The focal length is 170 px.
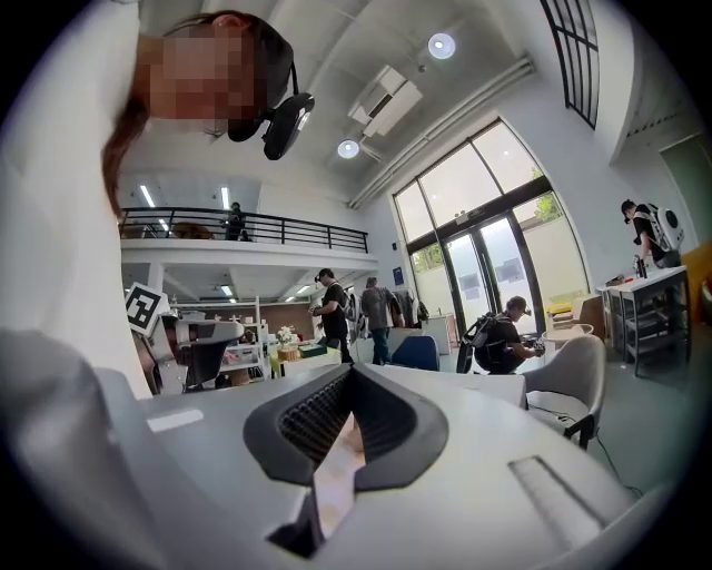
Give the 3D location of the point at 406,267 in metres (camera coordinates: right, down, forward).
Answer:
(1.314, -0.374, 4.185)

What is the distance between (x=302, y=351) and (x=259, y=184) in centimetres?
497.6

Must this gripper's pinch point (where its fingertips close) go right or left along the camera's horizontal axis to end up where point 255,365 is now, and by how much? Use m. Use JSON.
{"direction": "left", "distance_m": 1.913}

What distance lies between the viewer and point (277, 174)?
420.7cm

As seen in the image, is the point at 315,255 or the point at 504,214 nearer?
the point at 504,214

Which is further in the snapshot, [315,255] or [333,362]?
[315,255]

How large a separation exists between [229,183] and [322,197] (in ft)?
9.789

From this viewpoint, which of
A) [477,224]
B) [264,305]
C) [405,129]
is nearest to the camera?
[477,224]

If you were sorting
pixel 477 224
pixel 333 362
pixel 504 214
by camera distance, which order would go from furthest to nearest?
pixel 477 224 > pixel 504 214 > pixel 333 362

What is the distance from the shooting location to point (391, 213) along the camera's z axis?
458.8 cm

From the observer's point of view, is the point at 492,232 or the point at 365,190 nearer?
the point at 492,232

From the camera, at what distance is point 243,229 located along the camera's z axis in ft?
11.463

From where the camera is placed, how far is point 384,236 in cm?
480.3

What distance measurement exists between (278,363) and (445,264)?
3692 mm

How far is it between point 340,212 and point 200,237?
160.34 inches

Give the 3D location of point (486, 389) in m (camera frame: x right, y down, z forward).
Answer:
(0.450, 0.365, 0.432)

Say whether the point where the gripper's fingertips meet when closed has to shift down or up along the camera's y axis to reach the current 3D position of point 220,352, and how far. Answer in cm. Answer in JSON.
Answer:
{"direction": "down", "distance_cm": 6.1}

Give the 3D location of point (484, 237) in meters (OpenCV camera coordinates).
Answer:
(2.640, -0.913, 2.888)

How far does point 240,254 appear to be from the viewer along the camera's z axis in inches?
120.11

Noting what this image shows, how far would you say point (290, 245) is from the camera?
363.8 centimetres

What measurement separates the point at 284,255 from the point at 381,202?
3328 millimetres

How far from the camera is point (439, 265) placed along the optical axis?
12.232 feet

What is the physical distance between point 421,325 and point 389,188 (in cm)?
391.1

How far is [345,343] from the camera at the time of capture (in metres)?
2.166

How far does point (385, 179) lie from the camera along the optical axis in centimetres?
436.9

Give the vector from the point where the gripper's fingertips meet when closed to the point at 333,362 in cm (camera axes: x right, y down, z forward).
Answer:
(-13.5, 46.6, 92.0)

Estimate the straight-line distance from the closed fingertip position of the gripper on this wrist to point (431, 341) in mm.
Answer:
1304
